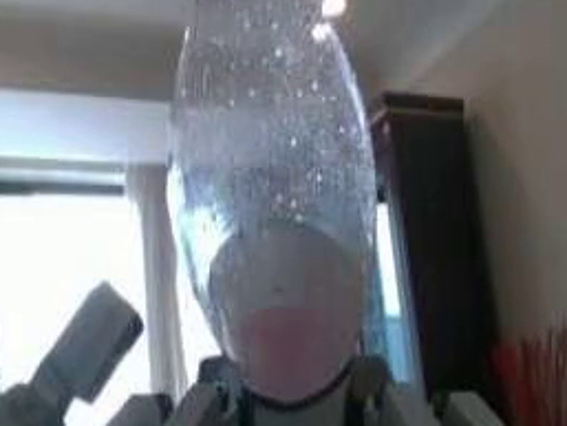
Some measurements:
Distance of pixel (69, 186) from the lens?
Approx. 439.0 cm
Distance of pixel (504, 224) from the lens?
Approx. 305.7 cm
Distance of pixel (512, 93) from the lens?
Approx. 301.6 cm
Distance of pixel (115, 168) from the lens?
Approx. 445.4 cm
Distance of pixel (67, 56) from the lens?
Approx. 325.2 cm
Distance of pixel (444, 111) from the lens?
Approx. 319.3 cm
